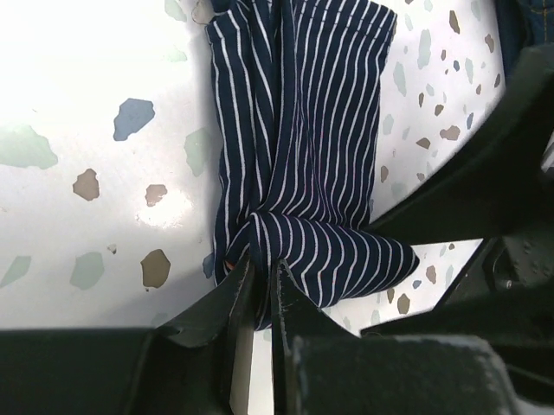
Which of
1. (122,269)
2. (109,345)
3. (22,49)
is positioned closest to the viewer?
(109,345)

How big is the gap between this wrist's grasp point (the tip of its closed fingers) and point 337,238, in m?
0.037

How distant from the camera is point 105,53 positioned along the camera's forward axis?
4.70 inches

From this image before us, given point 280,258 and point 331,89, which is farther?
point 331,89

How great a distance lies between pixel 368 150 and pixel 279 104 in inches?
2.50

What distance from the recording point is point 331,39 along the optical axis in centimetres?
17.1

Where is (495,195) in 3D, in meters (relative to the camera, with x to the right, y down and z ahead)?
(0.098, -0.007, 0.154)

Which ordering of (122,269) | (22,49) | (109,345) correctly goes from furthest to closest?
(122,269) > (22,49) > (109,345)

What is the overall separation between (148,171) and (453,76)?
24.3 cm

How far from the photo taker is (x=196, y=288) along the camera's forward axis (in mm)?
151

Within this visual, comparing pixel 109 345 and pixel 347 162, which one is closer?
pixel 109 345

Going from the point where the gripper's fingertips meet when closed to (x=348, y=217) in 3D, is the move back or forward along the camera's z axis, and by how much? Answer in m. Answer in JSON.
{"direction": "forward", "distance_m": 0.035}

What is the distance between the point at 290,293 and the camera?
0.102m

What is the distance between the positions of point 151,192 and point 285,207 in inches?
2.28

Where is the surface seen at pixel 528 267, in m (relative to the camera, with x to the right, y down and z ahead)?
(0.112, 0.026, 0.152)

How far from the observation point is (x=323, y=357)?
3.9cm

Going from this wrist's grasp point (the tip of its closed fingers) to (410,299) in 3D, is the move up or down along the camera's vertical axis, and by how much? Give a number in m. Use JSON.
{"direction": "down", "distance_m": 0.045}

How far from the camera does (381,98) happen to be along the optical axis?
0.698ft

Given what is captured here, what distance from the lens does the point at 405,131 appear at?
23.1 cm

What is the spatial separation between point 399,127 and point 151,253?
176 mm

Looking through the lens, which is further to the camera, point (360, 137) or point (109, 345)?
point (360, 137)

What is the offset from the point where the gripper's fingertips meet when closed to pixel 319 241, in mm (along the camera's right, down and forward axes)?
(25, -10, 4)

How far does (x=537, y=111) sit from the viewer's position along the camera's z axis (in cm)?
12.2

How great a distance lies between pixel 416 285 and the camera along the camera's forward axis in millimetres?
264

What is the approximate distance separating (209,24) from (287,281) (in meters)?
0.108

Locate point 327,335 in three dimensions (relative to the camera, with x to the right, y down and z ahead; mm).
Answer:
(10, 27, 72)

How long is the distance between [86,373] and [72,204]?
10.4cm
